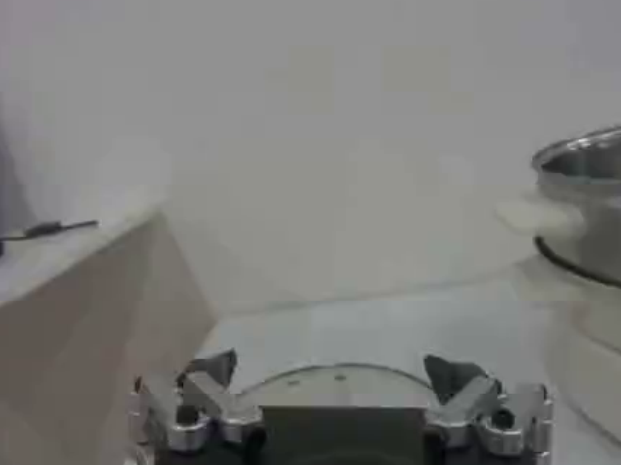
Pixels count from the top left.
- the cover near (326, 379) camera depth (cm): 56
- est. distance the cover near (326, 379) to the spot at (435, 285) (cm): 27
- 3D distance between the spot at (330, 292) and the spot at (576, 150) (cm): 42
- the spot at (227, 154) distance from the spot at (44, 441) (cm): 72
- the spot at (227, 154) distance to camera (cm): 73
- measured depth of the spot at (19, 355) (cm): 90
